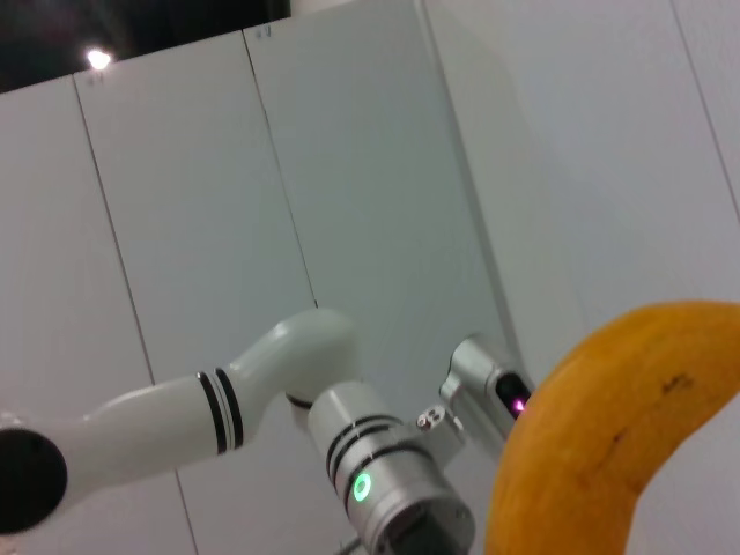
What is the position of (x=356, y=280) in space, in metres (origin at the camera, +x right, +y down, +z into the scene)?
(-0.043, 0.002, 1.418)

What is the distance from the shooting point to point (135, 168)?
1428mm

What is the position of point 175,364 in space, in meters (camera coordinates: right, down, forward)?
(-0.423, 0.179, 1.467)

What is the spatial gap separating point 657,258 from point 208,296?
1008 millimetres

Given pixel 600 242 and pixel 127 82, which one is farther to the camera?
pixel 127 82

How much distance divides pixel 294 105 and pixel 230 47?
16.6cm

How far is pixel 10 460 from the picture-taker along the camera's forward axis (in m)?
0.41

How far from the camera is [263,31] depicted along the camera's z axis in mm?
1356

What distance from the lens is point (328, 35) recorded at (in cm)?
133.7

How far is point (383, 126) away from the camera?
1.35m

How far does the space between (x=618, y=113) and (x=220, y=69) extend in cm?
94.7

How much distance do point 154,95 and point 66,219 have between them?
0.31 metres

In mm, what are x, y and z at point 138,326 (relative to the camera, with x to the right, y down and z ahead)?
(-495, 98, 1455)

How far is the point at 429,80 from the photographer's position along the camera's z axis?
132.8 cm

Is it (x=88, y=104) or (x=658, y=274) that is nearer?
(x=658, y=274)

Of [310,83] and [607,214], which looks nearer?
[607,214]

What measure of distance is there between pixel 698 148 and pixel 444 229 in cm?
84.3

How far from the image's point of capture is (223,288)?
4.737 ft

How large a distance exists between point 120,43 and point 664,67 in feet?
9.72

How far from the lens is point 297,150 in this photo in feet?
4.53

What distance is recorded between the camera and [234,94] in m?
1.38
